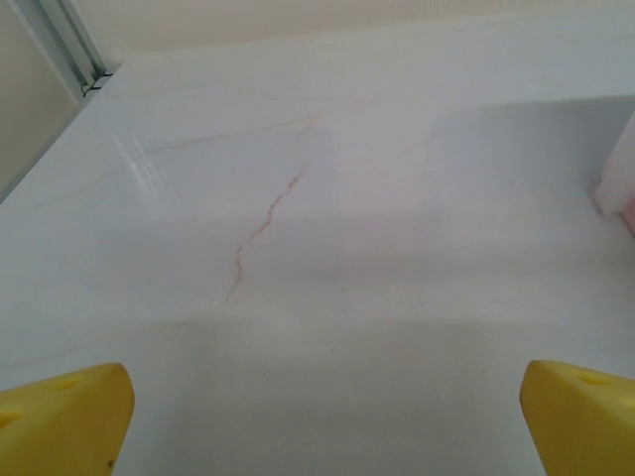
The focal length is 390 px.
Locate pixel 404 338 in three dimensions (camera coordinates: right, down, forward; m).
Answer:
(0.036, 0.042, 0.163)

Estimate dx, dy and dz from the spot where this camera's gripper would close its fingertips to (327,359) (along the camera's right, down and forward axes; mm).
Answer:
(3, 16, 68)

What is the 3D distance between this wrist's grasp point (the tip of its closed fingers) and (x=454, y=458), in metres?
0.072

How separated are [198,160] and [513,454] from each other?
239mm

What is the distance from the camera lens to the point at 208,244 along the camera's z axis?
0.214 meters

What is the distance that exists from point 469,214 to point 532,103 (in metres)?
0.119

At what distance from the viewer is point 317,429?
0.474 ft

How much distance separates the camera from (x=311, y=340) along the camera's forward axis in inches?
6.63

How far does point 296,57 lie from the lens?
0.362 metres

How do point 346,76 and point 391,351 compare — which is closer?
point 391,351

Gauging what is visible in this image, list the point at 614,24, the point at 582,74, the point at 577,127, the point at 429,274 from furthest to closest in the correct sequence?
1. the point at 614,24
2. the point at 582,74
3. the point at 577,127
4. the point at 429,274

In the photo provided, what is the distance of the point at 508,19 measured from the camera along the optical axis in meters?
0.357

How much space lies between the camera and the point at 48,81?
1.320 ft

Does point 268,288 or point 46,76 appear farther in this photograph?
point 46,76

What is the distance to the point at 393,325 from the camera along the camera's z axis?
0.168 meters

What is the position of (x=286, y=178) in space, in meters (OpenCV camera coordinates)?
(-0.020, -0.036, 0.242)

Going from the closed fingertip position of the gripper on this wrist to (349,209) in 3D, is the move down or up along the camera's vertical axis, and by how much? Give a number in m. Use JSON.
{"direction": "up", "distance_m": 0.050}

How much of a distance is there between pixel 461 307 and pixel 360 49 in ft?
0.906

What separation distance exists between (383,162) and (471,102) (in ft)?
0.293

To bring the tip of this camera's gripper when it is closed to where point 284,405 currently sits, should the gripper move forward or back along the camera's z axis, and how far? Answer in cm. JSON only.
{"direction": "forward", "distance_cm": 5.9}

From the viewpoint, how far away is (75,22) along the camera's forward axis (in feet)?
1.349

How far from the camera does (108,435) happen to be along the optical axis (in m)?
0.086

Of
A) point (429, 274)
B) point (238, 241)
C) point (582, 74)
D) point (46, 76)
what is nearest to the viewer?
point (429, 274)

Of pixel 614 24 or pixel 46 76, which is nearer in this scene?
pixel 614 24

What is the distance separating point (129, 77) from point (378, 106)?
10.00 inches

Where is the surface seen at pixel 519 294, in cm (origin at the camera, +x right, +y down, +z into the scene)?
(8.9, 2.5, 17.0)

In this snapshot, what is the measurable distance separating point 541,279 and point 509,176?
2.79 inches
